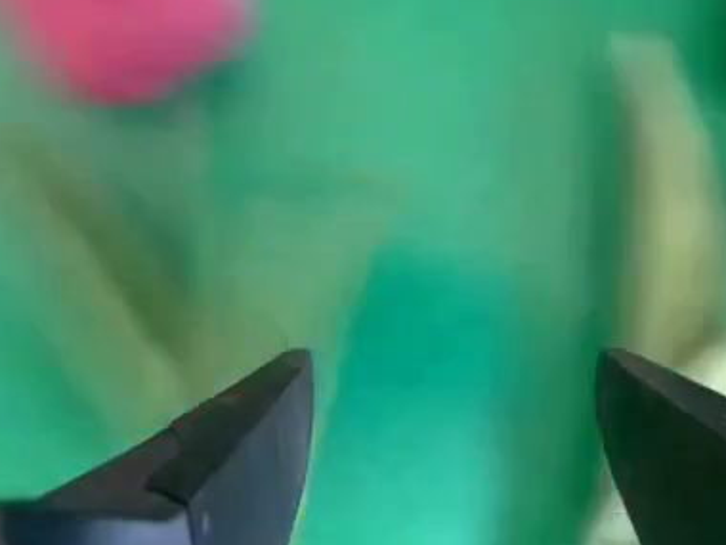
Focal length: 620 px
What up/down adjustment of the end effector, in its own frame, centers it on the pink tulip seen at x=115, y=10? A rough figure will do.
You'd move 6 cm up.

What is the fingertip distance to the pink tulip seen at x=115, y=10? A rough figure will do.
9 cm, roughly.

